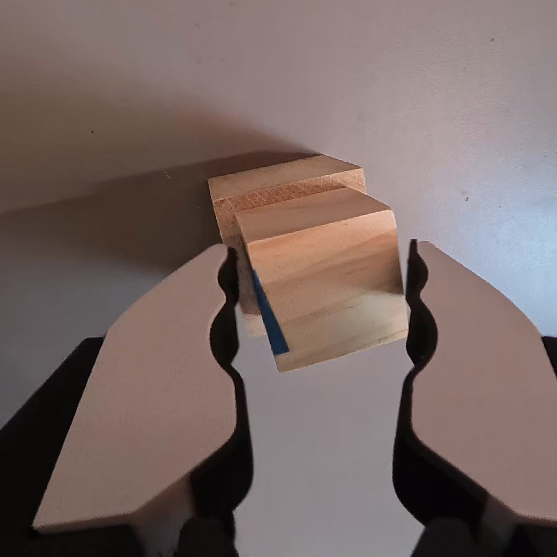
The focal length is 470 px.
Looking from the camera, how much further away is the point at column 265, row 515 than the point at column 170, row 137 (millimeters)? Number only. 71
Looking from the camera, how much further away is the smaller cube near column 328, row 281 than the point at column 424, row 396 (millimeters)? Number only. 47
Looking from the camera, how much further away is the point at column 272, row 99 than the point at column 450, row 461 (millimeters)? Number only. 123
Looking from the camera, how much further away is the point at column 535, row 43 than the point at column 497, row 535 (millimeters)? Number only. 135
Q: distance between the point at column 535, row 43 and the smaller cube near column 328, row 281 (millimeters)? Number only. 162
